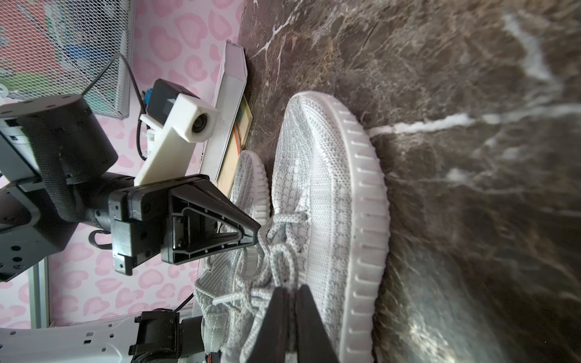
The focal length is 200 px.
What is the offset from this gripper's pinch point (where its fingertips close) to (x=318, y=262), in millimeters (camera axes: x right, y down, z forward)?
(16, -9, 19)

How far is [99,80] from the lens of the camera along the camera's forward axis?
40.7cm

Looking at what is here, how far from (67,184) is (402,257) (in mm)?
271

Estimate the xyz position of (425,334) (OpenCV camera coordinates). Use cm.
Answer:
(6.9, 7.2, 10.2)

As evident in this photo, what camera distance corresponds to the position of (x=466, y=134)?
95 mm

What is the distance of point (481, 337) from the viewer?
3.32 inches

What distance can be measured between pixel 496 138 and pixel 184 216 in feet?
0.669

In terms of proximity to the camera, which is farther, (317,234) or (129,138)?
(129,138)

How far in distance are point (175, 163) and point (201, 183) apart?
0.027 m

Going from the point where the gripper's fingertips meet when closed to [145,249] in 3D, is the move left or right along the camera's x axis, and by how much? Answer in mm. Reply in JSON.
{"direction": "left", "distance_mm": 116}

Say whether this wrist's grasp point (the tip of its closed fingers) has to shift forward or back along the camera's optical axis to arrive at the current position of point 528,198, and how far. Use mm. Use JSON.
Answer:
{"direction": "back", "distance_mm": 18}

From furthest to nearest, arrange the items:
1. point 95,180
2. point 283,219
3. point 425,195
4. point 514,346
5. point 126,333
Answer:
1. point 126,333
2. point 95,180
3. point 283,219
4. point 425,195
5. point 514,346

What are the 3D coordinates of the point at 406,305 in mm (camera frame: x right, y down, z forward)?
(65, 63, 111)

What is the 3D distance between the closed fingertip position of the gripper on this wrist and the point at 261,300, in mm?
30

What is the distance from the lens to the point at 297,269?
116 millimetres

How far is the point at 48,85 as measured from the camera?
389mm

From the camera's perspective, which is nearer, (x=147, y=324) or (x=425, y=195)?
(x=425, y=195)

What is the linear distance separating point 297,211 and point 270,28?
1.046 ft

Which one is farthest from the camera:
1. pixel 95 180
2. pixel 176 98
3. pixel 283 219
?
pixel 95 180

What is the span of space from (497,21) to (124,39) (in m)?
0.562

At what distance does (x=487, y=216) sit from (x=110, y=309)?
94.5 centimetres

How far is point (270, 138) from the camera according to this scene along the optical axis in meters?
0.290

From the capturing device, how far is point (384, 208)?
11.3 centimetres

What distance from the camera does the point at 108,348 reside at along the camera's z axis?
325 millimetres

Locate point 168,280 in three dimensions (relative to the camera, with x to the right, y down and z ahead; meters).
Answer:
(-0.417, 0.320, 0.708)

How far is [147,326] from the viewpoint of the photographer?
38.4 centimetres

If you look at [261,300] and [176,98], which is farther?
[176,98]
